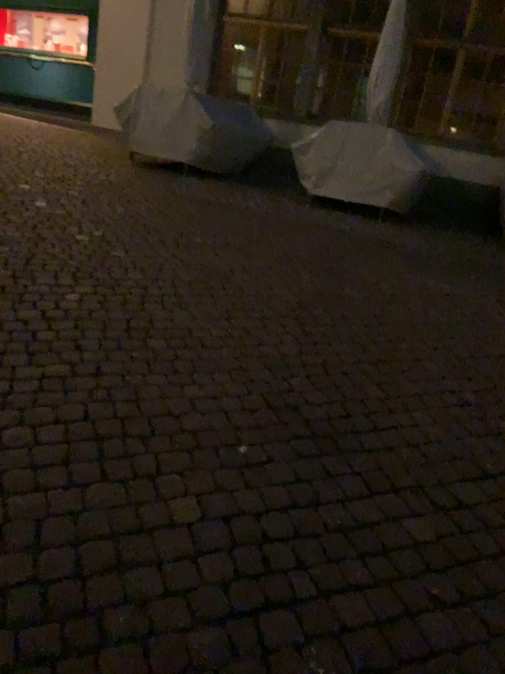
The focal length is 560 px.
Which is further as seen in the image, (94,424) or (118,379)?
(118,379)

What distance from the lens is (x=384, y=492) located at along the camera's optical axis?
197cm

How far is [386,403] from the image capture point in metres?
2.54

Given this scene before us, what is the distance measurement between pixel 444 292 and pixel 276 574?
3071mm

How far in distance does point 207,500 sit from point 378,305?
222 centimetres

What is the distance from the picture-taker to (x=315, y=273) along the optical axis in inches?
161

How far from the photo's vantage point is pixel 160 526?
5.46 feet

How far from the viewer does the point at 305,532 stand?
1.74m

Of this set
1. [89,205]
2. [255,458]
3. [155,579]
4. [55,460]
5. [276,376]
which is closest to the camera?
[155,579]

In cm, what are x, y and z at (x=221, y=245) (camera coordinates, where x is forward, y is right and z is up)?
(430, -23, 65)

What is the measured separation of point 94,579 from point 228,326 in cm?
170

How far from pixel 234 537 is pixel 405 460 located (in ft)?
2.67

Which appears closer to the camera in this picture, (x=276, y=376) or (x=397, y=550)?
(x=397, y=550)

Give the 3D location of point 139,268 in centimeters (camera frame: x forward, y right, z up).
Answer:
(356, -71, 39)

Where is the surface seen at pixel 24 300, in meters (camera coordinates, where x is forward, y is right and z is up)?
(2.93, -1.18, 0.15)

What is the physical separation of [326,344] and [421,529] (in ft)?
4.22

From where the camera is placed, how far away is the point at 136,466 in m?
1.90

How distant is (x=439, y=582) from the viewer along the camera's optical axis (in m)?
1.63

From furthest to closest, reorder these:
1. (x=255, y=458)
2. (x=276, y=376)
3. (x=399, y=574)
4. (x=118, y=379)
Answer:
(x=276, y=376), (x=118, y=379), (x=255, y=458), (x=399, y=574)

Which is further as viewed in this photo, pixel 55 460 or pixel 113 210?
pixel 113 210

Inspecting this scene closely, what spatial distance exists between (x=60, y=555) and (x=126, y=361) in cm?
110

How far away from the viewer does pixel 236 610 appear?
1449 millimetres

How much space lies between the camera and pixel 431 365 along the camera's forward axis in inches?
116
